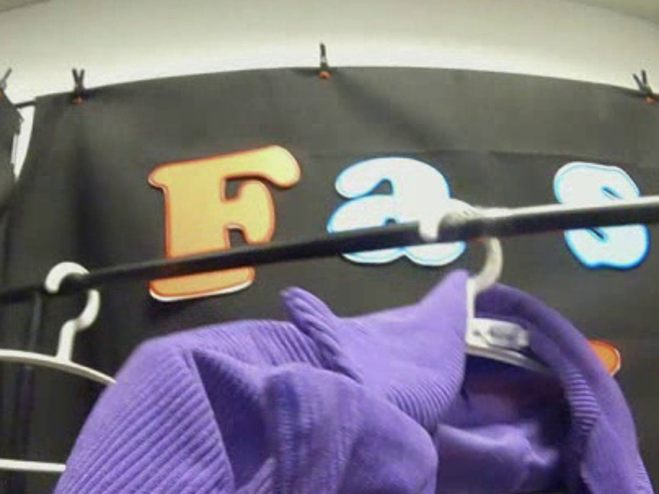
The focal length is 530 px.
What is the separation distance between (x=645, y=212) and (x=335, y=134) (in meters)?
0.719

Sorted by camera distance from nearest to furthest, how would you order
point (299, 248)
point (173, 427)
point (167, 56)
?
1. point (173, 427)
2. point (299, 248)
3. point (167, 56)

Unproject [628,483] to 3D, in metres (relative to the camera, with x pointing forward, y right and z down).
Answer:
(0.189, 0.145, 0.112)

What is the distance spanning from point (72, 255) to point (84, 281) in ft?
1.706

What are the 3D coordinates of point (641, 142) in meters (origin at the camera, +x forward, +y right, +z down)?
(0.931, 0.658, -0.270)

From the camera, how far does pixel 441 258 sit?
2.592ft

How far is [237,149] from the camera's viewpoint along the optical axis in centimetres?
91.7

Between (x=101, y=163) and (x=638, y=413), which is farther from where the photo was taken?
(x=101, y=163)

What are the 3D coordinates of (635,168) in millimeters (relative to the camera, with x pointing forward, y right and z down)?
(893, 606, -197)

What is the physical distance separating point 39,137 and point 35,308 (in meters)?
0.743

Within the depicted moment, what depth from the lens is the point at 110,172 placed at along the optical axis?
0.896 metres

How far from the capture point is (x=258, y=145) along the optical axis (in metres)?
0.921

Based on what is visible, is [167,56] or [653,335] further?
[167,56]

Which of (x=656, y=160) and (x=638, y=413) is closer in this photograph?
(x=638, y=413)

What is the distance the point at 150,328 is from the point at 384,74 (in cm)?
73.3

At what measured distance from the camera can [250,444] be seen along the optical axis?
14.5 centimetres

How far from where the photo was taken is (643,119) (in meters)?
0.968

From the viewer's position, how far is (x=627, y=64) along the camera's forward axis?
7.237 ft

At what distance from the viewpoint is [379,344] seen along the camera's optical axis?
219 mm

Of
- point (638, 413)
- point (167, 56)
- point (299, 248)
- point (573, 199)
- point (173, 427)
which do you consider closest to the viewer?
point (173, 427)

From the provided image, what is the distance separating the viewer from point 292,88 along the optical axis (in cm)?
100.6

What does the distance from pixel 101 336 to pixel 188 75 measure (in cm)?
64.9

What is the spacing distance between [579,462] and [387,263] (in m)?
0.584
